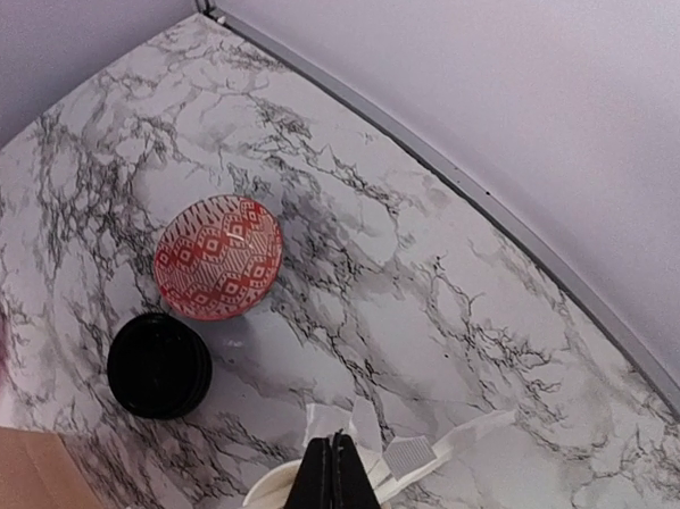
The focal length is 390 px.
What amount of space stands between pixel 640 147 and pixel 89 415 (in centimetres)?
53.6

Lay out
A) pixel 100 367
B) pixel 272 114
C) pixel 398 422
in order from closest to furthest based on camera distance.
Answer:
pixel 398 422
pixel 100 367
pixel 272 114

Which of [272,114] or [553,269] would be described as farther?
[272,114]

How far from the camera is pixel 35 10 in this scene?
16.88 inches

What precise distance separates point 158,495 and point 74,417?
12.2cm

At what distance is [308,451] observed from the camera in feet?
0.272

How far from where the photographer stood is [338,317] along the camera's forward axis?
35.0cm

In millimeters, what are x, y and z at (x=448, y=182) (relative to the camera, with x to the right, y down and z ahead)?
(118, -78, 410)

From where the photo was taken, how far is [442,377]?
0.320 metres

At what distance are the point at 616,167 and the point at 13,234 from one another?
0.698 metres

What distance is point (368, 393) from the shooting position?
318 mm

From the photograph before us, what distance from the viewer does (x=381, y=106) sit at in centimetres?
46.4

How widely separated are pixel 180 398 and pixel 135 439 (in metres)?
0.087

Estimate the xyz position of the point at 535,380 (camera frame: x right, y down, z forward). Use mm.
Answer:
(177, 113, 313)

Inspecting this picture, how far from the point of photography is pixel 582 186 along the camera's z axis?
0.298 meters

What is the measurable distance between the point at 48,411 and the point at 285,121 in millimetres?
437

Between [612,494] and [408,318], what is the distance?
0.269 meters

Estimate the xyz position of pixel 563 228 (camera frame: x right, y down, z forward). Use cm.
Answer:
(22.3, -2.6, 34.9)

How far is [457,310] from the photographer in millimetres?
347

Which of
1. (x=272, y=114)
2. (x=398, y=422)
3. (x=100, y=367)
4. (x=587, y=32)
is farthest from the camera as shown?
(x=272, y=114)

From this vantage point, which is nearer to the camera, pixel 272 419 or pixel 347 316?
pixel 272 419

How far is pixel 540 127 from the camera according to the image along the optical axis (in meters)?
0.299

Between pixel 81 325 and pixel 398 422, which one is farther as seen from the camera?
pixel 81 325
